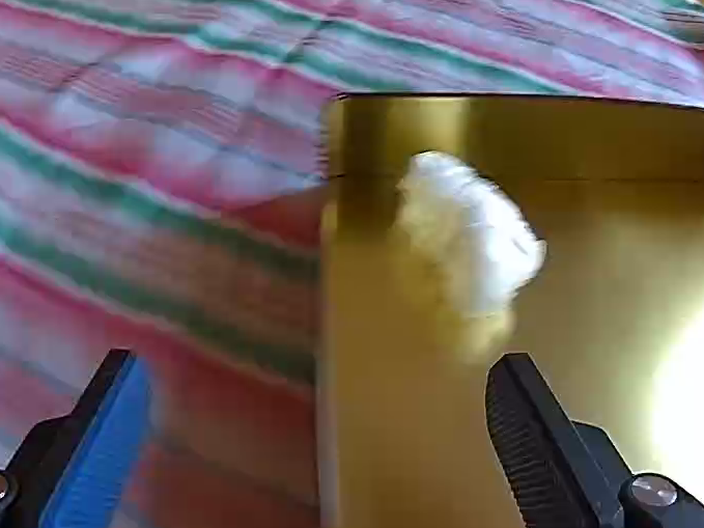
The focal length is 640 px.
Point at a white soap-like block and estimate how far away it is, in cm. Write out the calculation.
Position in the image: (455, 216)
Edge pixels: (413, 158), (513, 297)
Size in pixels = √((513 - 413)² + (297 - 158)²) = 171 px
Real size ≈ 7.3 cm
Depth = focal length · real size / size in pixels = 640 · 7.3 / 171 = 27.3 cm
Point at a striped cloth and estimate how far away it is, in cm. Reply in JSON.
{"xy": [23, 141], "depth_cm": 32.0}
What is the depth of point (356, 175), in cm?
30.7
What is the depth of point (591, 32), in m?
0.417
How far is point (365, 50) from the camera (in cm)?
38.7
